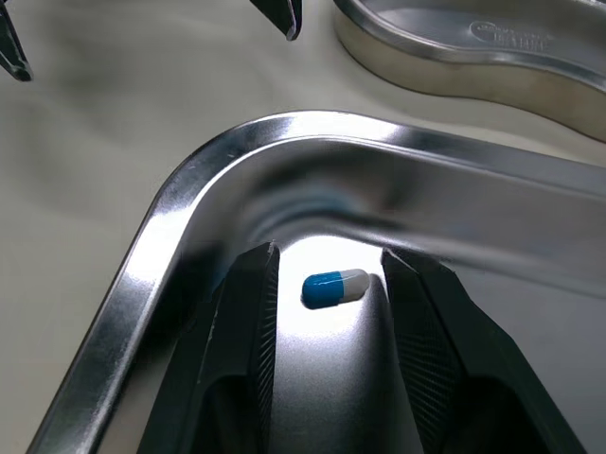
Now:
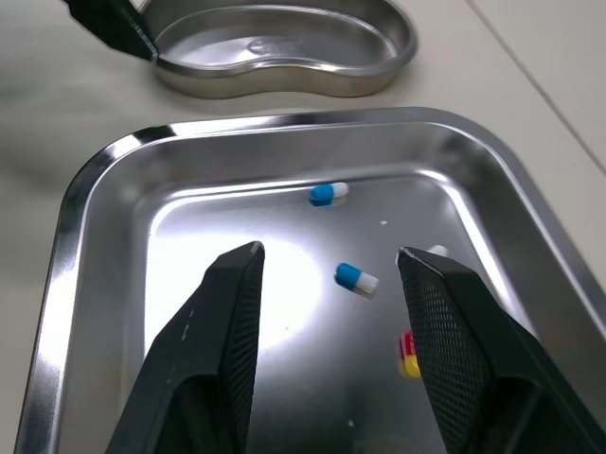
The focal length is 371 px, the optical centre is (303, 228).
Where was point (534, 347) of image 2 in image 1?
on the gripper
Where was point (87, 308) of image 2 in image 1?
[131, 399]
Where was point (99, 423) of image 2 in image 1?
out of view
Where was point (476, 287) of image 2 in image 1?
on the gripper
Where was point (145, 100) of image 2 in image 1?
[312, 64]
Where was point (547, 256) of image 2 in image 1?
out of view
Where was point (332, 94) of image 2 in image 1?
[589, 132]
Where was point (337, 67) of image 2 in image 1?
out of view
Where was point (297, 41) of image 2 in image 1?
[543, 36]
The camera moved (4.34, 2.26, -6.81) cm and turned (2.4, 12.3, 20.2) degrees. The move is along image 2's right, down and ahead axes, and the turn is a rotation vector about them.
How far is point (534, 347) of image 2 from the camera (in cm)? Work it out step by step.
Match in image 1: it moves with the camera, so can't triangulate
Depth ≈ 6.0 cm
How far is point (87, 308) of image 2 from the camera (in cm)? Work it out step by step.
Match in image 1: (131, 399)
Lens distortion: small
Without the rotation = (131, 399) rotated by (-2.4, -12.3, -20.2) degrees = (105, 511)
Disparity in y = 511 - 308 = 203 px
Pixels from centre = 511 - 228 = 283 px
Depth = (focal length · move down - pixels from centre · move ahead) / disparity = (371 · 2.26 - 283 · (-6.81)) / 203 = (838.46 - (-1927.23)) / 203 = 2765.69 / 203 = 13.6 cm
